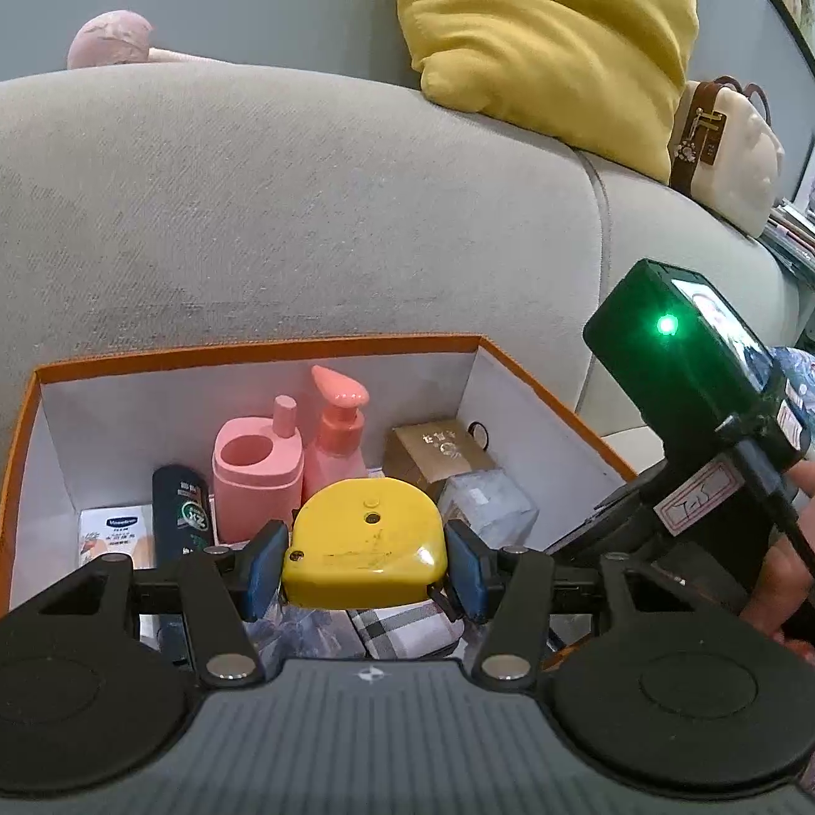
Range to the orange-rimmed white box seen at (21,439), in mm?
162 mm, roughly.
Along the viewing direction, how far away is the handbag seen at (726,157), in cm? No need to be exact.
Its depth is about 45 cm.
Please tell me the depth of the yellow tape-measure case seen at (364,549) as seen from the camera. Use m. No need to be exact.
The camera is 0.12 m from the yellow tape-measure case seen at (364,549).
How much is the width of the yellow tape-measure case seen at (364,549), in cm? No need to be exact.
Just about 4 cm.
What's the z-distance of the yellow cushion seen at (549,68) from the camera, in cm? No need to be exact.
About 29 cm from the camera.
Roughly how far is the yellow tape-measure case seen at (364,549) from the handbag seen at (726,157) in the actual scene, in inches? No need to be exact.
It's about 29 in.
